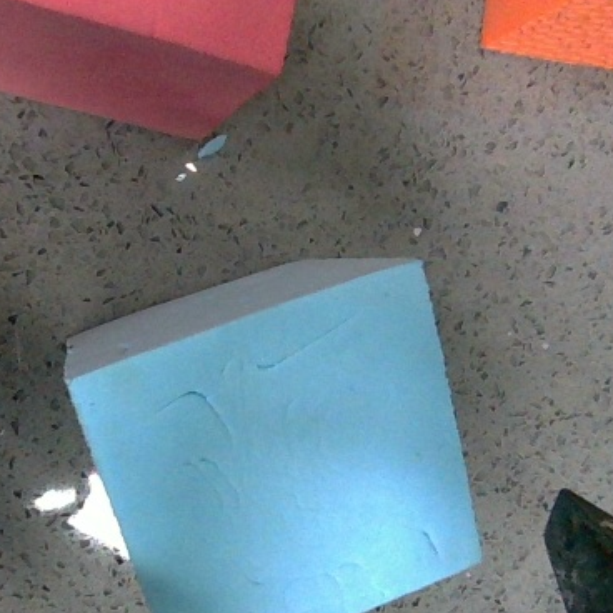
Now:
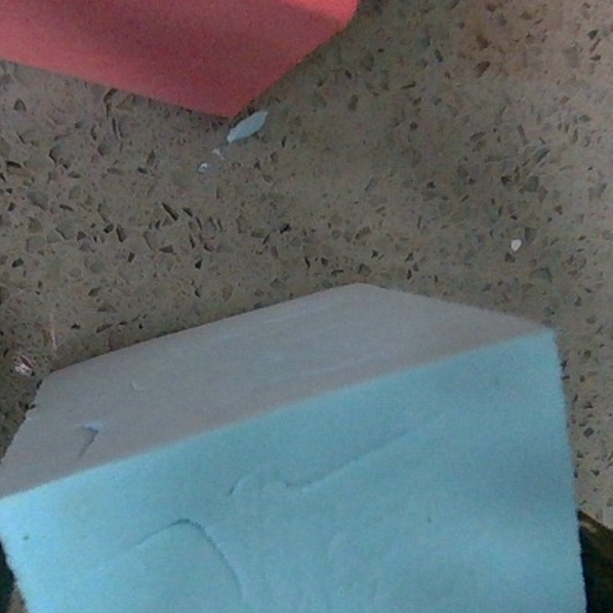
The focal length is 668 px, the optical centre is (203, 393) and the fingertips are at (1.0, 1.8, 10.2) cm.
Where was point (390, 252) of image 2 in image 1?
[323, 238]
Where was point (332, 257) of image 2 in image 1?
[279, 243]
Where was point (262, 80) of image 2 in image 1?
[222, 111]
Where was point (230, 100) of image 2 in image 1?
[199, 127]
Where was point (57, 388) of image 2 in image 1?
[84, 338]
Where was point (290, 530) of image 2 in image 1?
[261, 398]
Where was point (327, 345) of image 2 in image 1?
[275, 293]
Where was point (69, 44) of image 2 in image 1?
[78, 86]
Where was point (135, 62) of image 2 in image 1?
[128, 99]
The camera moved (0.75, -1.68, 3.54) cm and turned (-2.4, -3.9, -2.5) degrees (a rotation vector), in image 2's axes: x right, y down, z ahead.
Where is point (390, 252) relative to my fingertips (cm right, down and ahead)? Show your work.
Same point in image 1: (323, 238)
Lens distortion: small
With the camera's turn undone = (323, 238) rotated by (2.4, 3.9, 2.5) degrees = (380, 212)
Disparity in y = 212 - 252 = -40 px
Pixels from centre = 212 - 393 = -181 px
Depth = (focal length · move down - pixels from centre · move ahead) / disparity = (668 · (-1.68) - (-181) · 3.54) / (-40) = (-1122.24 - (-640.74)) / (-40) = -481.5 / (-40) = 12.0 cm
Right of the camera = (x - centre x) · depth / focal length = (390 - 203) · 12.0 / 668 = 3.4 cm
Down from the camera = (y - centre y) · depth / focal length = (252 - 393) · 12.0 / 668 = -2.5 cm
Offset = (right, down, depth) - fingertips = (3.4, -2.5, 12.0) - (1.0, 1.8, 10.2) = (2.4, -4.3, 1.8) cm
If I closed now, would that point be between the fingertips? no
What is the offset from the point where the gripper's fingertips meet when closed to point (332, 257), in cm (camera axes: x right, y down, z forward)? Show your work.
Same point in image 1: (279, 243)
Lens distortion: small
With the camera's turn undone = (279, 243) rotated by (2.4, 3.9, 2.5) degrees = (334, 216)
Disparity in y = 216 - 257 = -41 px
Pixels from centre = 216 - 393 = -177 px
Depth = (focal length · move down - pixels from centre · move ahead) / disparity = (668 · (-1.68) - (-177) · 3.54) / (-41) = (-1122.24 - (-626.58)) / (-41) = -495.66 / (-41) = 12.1 cm
Right of the camera = (x - centre x) · depth / focal length = (332 - 203) · 12.1 / 668 = 2.3 cm
Down from the camera = (y - centre y) · depth / focal length = (257 - 393) · 12.1 / 668 = -2.5 cm
Offset = (right, down, depth) - fingertips = (2.3, -2.5, 12.1) - (1.0, 1.8, 10.2) = (1.3, -4.3, 1.9) cm
If I closed now, would that point be between the fingertips? no
